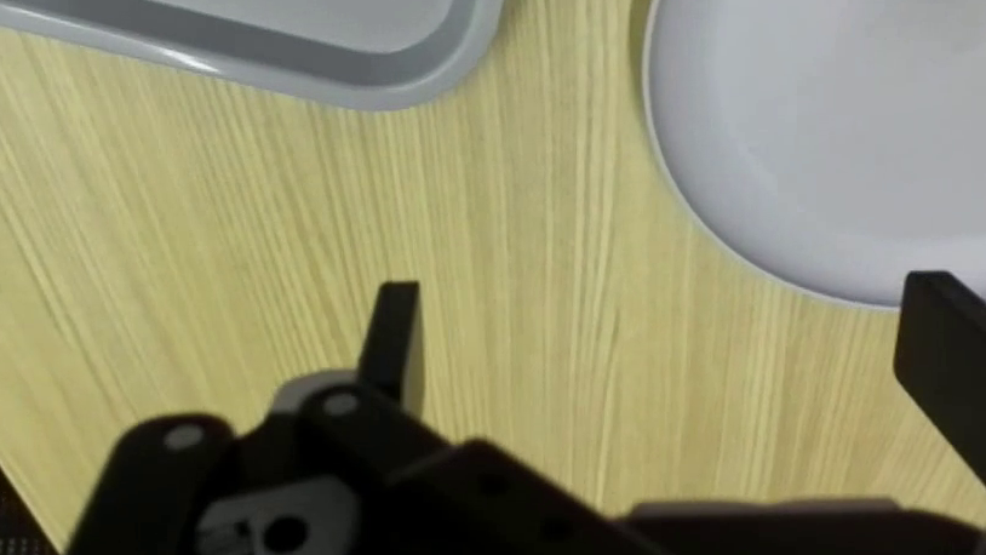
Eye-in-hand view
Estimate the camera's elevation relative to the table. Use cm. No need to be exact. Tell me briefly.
The camera is at 34 centimetres.
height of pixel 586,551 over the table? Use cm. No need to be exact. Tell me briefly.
It's 29 centimetres up.
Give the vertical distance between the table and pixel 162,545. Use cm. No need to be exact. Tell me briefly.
Its height is 29 centimetres.
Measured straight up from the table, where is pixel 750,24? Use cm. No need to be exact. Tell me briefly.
Its height is 0 centimetres.
